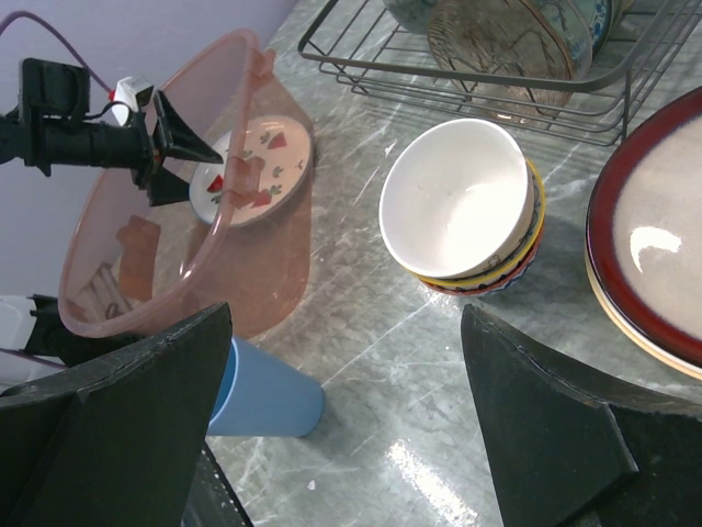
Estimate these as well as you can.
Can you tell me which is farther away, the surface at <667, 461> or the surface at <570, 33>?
The surface at <570, 33>.
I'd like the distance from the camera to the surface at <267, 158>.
Around 656 mm.
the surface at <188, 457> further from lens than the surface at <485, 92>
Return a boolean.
False
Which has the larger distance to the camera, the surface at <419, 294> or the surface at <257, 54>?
The surface at <257, 54>.
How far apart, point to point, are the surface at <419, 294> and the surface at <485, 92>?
Around 235 mm.
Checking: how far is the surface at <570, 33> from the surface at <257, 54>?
Around 333 mm.
